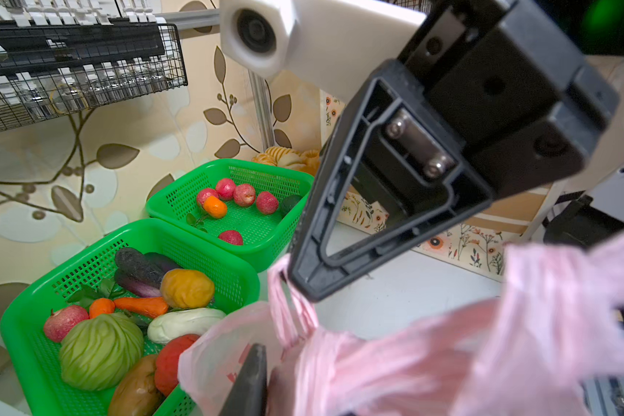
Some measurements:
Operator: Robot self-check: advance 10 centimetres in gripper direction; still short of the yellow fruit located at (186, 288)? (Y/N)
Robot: Y
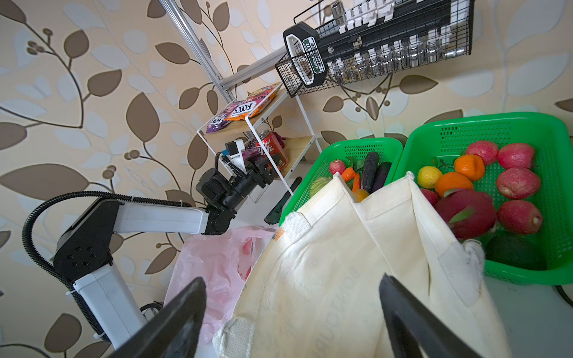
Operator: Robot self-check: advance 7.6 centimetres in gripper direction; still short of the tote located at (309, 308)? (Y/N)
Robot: Y
